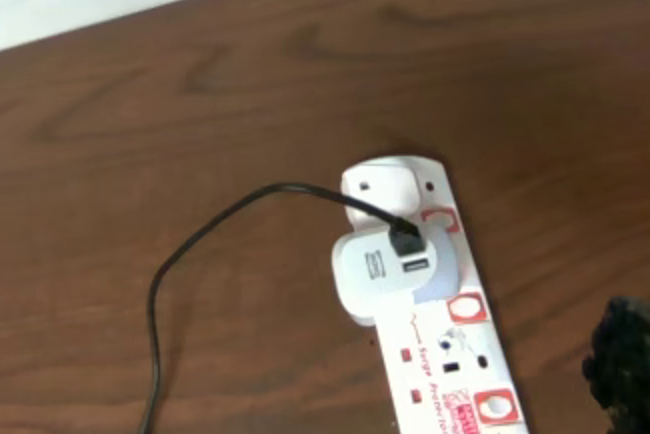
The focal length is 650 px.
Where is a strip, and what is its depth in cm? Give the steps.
Location: (451, 387)
Opposite edges: (381, 350), (491, 314)
Apparent size = √((491 − 381)² + (350 − 314)²) = 116 px
Actual size ≈ 6.6 cm
Distance = focal length × actual size / apparent size = 650 × 6.6 / 116 = 37.0 cm
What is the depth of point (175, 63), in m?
0.548
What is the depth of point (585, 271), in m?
0.386
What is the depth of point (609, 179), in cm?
40.7
